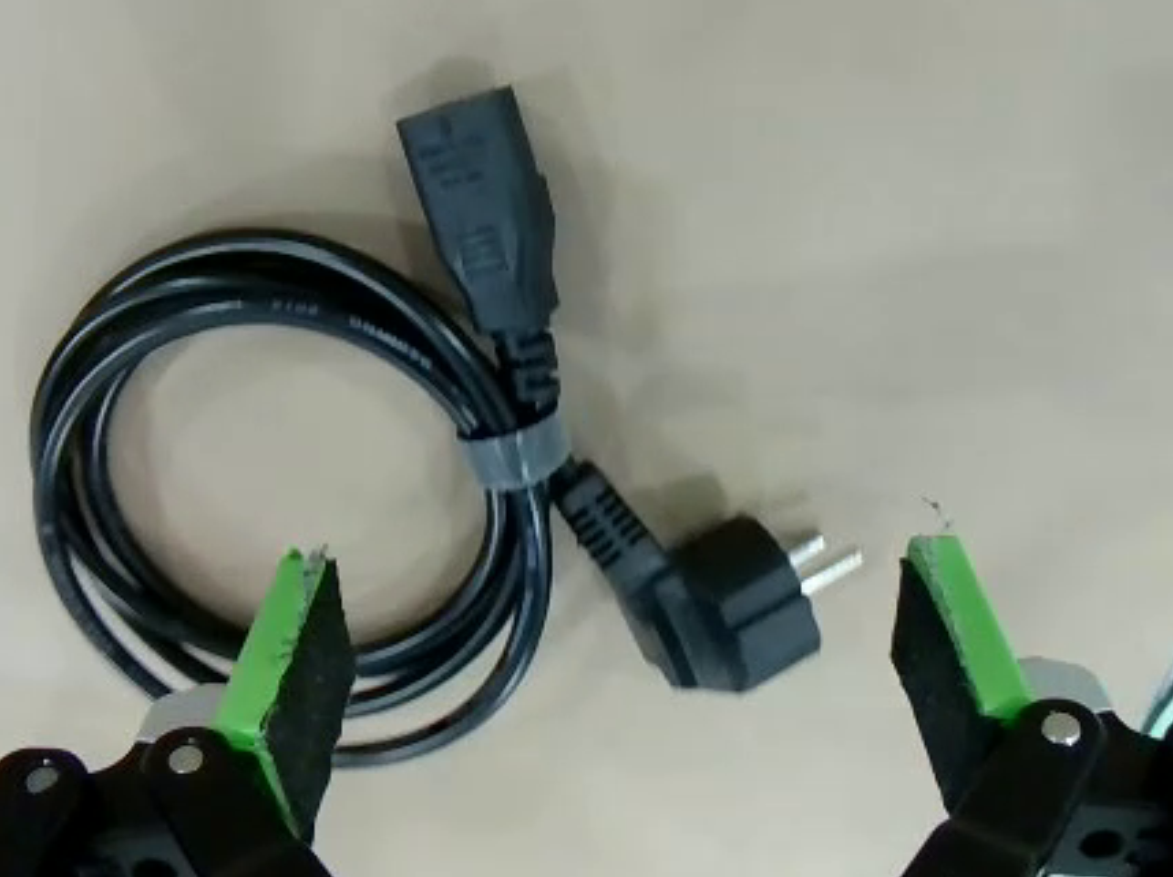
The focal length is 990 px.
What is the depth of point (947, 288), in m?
0.215
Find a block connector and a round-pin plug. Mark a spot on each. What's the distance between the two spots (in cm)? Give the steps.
Block connector: pixel (477, 198), depth ≈ 18.0 cm
Round-pin plug: pixel (731, 599), depth ≈ 20.1 cm
Offset across the image ≈ 9.5 cm
Depth offset = 20.1 - 18.0 = 2.1 cm
Total distance = √(offset across the image² + depth offset²) = √(9.5² + 2.1²) = 9.7 cm
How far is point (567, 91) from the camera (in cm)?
19.2
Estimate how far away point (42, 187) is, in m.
0.187
